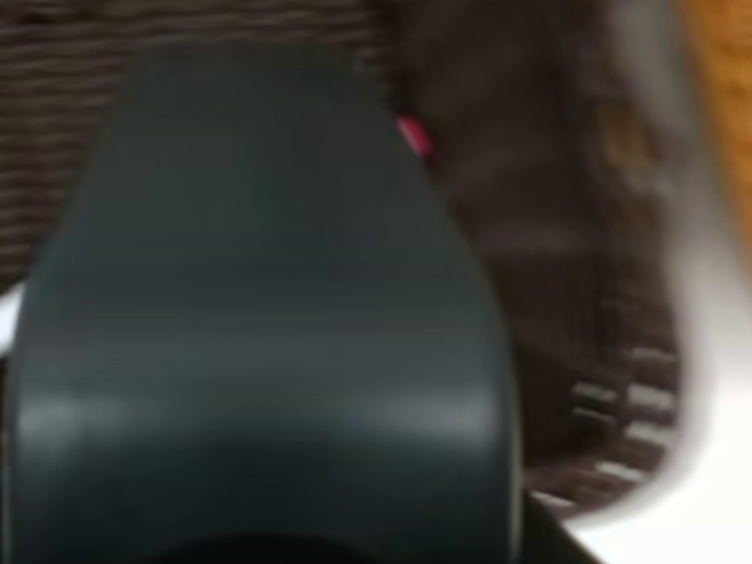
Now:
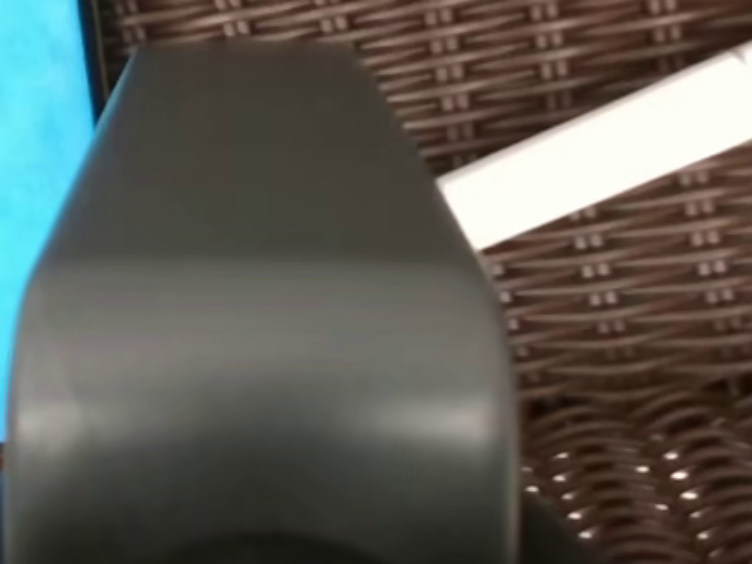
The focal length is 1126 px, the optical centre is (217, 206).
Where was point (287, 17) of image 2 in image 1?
[26, 142]
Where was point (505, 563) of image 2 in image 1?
on the gripper
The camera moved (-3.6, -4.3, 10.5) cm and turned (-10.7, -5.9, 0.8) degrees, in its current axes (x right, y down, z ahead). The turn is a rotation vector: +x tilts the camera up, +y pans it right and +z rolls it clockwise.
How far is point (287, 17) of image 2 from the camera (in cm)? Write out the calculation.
In image 1: (26, 142)
Lens distortion: small
Corrected for the turn = (26, 142) rotated by (10.7, 5.9, -0.8) degrees = (138, -70)
Disparity in x = 138 − 287 = -149 px
Pixels from centre = 138 − 217 = -79 px
Depth = (focal length × move right − pixels from centre × move ahead) / disparity = (1126 × (-3.6) − (-79) × 10.5) / (-149) = (-4053.6 − (-829.5)) / (-149) = -3224.1 / (-149) = 21.6 cm
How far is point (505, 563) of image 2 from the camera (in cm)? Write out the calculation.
In image 1: it moves with the camera, so can't triangulate
Depth ≈ 8.2 cm
